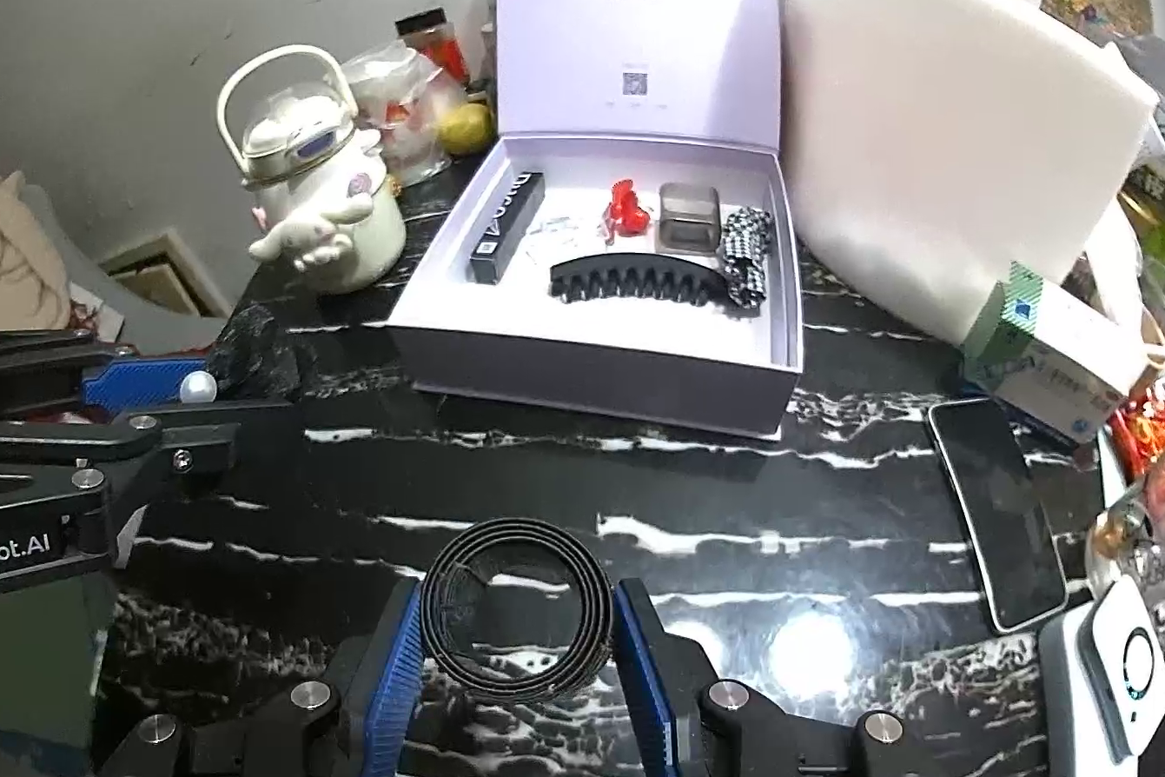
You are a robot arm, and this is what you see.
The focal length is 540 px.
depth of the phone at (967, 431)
24.4 cm.

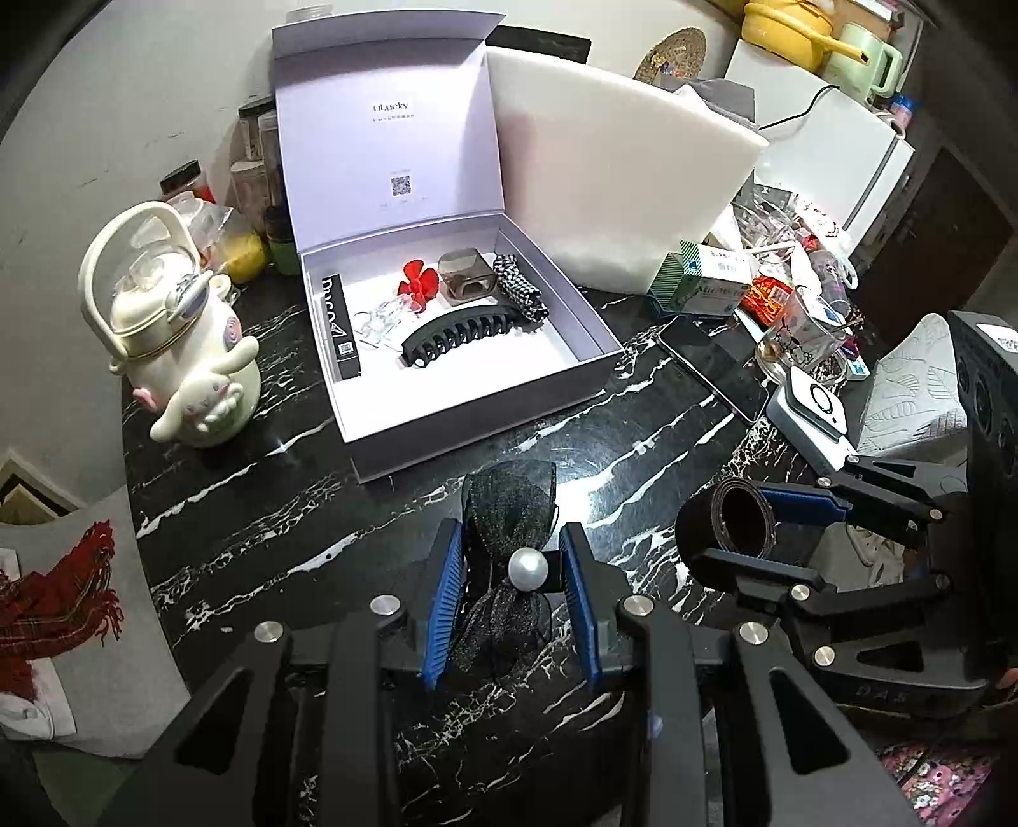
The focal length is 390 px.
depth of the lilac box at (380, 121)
27.6 cm.

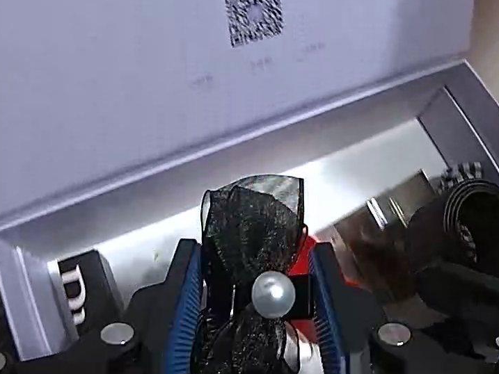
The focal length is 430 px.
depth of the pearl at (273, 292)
9.4 cm.

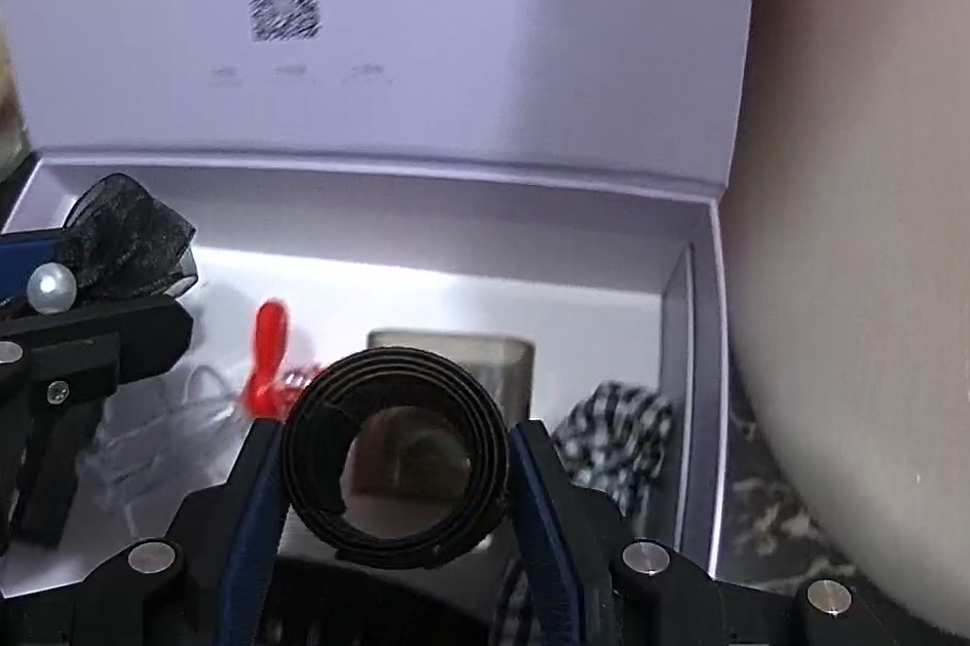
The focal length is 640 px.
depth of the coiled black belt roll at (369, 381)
11.4 cm.

